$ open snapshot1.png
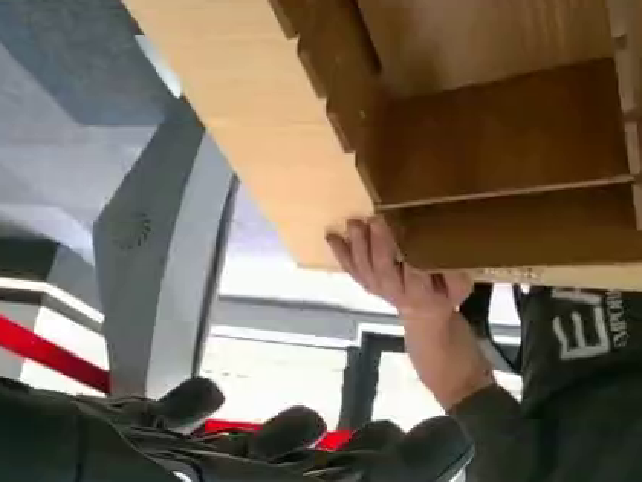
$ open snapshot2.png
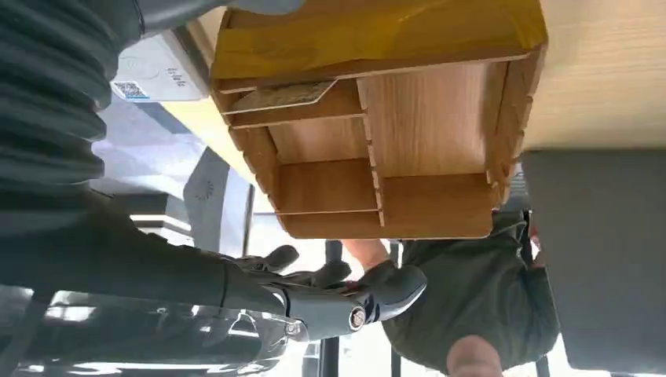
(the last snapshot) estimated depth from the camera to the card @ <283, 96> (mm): 201
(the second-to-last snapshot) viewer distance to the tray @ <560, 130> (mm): 257
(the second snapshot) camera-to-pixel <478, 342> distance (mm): 796
